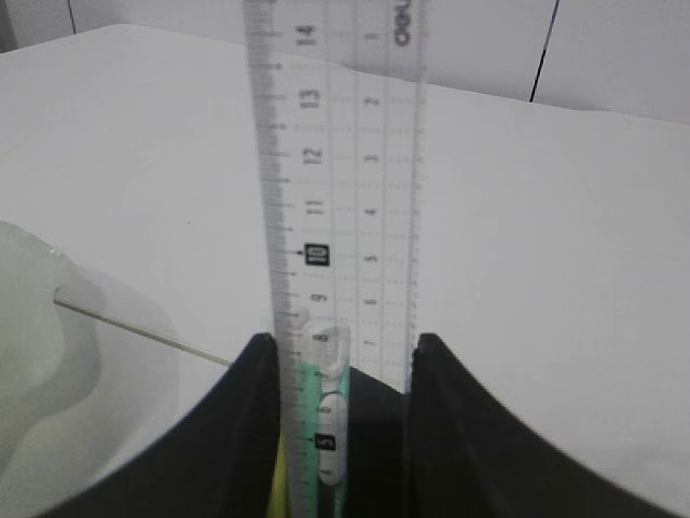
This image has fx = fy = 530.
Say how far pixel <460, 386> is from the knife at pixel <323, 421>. around 3.8 cm
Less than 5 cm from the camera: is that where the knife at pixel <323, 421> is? no
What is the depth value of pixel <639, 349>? around 33.4 cm
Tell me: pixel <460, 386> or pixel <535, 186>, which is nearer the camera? pixel <460, 386>
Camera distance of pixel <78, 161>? around 49.9 cm
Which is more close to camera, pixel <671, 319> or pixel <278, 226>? pixel <278, 226>
